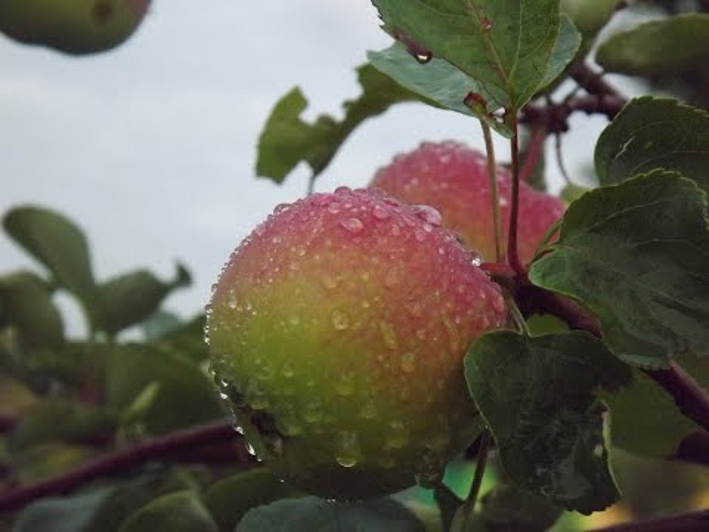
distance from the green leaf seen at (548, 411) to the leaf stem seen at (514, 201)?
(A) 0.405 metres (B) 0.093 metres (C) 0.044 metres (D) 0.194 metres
(C) 0.044 metres
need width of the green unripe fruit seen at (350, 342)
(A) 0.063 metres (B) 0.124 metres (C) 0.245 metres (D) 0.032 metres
(A) 0.063 metres
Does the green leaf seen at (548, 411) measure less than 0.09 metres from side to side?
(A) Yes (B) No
(A) Yes
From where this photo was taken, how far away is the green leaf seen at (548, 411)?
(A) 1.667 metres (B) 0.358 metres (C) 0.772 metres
(B) 0.358 metres
